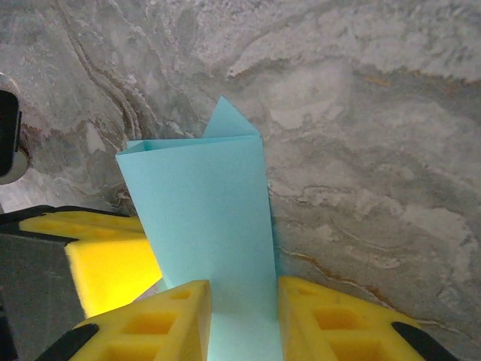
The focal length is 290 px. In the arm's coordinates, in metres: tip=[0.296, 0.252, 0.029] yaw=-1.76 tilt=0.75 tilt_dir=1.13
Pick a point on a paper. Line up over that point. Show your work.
Paper: pixel (198, 191)
Spot straight below the gripper: (256, 283)
Gap right in the picture ≈ -0.015 m
Gap up in the picture ≈ 0.032 m
Picture right, in the arm's axes = (cos(yaw), sin(yaw)) = (cos(-1.76), sin(-1.76)) = (-0.188, -0.982)
Picture up, in the arm's axes = (-sin(yaw), cos(yaw)) = (0.982, -0.188)
Move = gap right × picture right + gap up × picture up = -0.015 × (-0.188, -0.982) + 0.032 × (0.982, -0.188) = (0.034, 0.009) m
Goal = tip + move = (0.296, 0.252) + (0.034, 0.009) = (0.330, 0.261) m
Length of the move = √(0.034² + 0.009²) = 0.035 m
Lined up before moving (within 0.02 m)? 0.035 ≥ 0.02, so no
